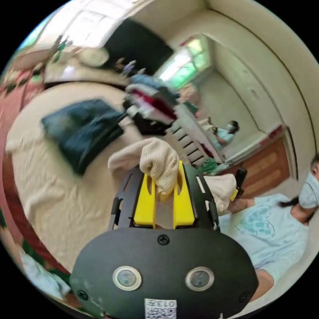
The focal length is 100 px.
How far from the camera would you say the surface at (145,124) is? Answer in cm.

47.9 cm

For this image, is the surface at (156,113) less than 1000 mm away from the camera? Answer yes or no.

Yes

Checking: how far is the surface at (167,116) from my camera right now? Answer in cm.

53.4 cm

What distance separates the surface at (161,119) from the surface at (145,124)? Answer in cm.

8.8 cm

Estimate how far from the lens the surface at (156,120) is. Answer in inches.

19.5 in

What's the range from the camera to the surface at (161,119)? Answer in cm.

50.6 cm

